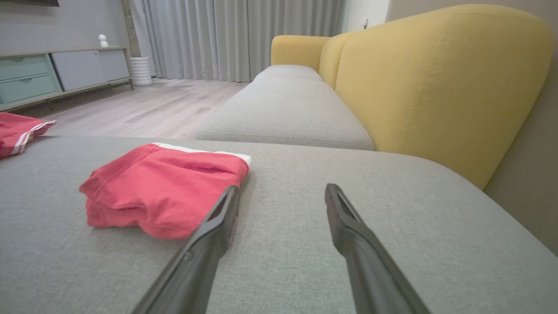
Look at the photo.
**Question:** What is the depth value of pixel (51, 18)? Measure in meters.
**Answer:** about 1.921 meters

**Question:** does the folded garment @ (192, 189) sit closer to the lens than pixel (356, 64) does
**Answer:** yep

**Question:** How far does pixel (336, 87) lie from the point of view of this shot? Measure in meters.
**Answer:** about 1.449 meters

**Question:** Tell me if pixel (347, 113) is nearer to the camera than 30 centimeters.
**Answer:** nope

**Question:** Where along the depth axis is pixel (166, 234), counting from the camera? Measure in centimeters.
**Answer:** about 19.6 centimeters

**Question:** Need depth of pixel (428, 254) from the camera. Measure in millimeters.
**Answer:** about 226 millimeters

